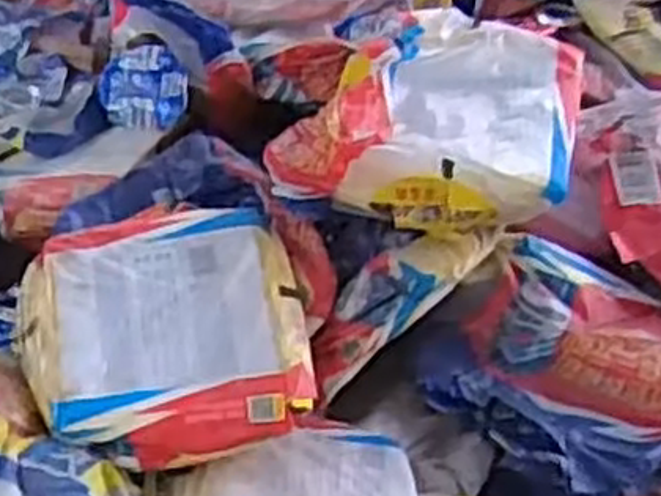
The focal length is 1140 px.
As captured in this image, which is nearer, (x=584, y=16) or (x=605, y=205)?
(x=605, y=205)

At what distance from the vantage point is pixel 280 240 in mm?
1107

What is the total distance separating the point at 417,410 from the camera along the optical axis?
1114 millimetres

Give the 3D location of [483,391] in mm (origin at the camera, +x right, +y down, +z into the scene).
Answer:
(143, 134, 1092)

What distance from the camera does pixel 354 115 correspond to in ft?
3.522

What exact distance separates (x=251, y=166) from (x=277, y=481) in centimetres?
33.6

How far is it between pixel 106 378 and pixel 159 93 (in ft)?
1.424

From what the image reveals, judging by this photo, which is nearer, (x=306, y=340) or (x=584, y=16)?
(x=306, y=340)

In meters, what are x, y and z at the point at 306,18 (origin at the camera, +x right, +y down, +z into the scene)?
(-0.028, -0.266, 1.315)

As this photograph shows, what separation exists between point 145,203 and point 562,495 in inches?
19.53

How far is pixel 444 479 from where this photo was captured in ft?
3.539

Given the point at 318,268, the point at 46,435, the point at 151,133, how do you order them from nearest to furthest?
the point at 46,435
the point at 318,268
the point at 151,133

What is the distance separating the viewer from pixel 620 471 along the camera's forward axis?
100.4 centimetres

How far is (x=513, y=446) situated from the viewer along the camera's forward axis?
106.3 cm

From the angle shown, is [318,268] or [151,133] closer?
[318,268]

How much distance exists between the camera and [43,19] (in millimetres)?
1518

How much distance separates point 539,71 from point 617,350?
281mm

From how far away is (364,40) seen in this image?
3.842ft

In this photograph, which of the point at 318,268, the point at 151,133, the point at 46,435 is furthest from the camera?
the point at 151,133

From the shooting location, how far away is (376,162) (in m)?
1.029

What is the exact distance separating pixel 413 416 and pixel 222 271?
0.236 metres

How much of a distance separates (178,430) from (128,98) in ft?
1.673

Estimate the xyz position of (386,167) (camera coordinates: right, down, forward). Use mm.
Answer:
(50, -72, 1029)
